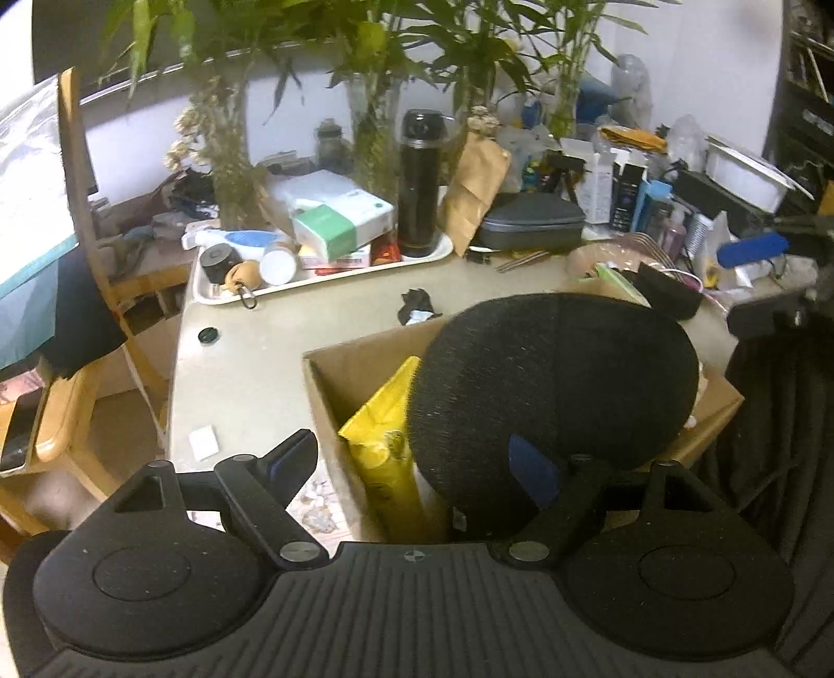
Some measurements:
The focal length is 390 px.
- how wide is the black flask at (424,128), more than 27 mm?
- yes
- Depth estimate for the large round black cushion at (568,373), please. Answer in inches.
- 6.8 in
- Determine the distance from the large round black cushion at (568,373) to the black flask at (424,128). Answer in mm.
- 458 mm
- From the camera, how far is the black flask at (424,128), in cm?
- 49.1 cm
